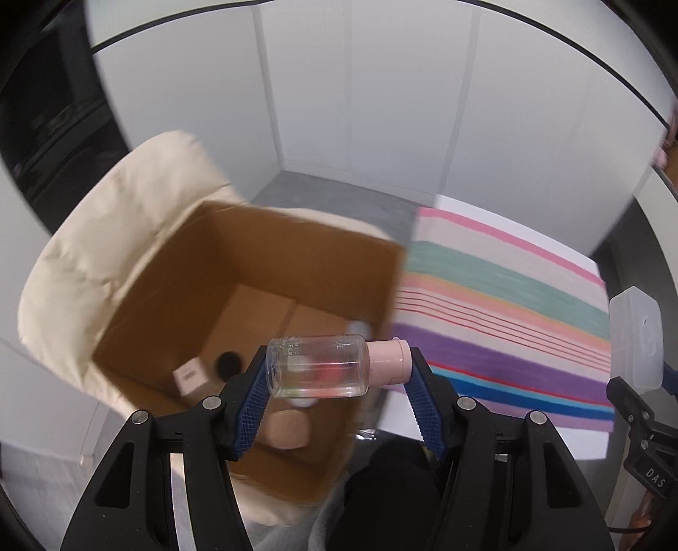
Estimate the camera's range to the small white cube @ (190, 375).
I'd estimate 35.4 cm.

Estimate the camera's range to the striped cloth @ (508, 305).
I'd estimate 42.3 cm.

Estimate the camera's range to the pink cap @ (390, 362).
I'd estimate 10.3 cm.

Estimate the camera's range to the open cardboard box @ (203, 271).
I'd estimate 38.6 cm.

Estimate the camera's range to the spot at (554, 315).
I'd estimate 40.4 cm.

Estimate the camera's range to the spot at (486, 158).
I'd estimate 86.0 cm.

